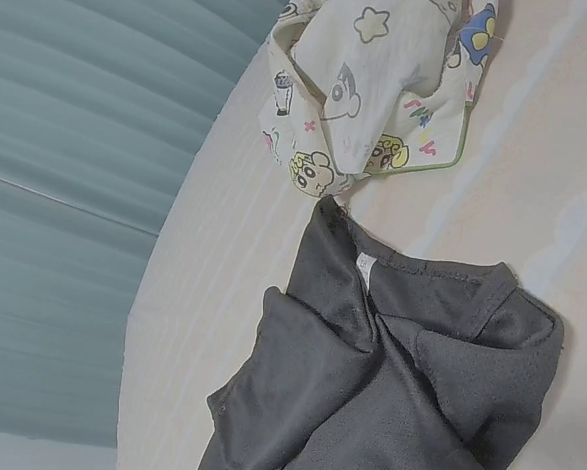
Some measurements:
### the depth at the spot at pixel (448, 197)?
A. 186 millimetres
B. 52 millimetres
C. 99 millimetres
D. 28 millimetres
A.

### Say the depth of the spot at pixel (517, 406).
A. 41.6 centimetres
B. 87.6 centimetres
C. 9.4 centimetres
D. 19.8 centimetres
C.

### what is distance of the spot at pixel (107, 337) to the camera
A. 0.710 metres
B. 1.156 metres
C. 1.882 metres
C.

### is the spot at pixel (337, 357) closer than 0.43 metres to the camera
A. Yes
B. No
A.

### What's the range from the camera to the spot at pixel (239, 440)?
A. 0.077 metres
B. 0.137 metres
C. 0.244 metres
C.

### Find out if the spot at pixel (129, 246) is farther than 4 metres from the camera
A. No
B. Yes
A.

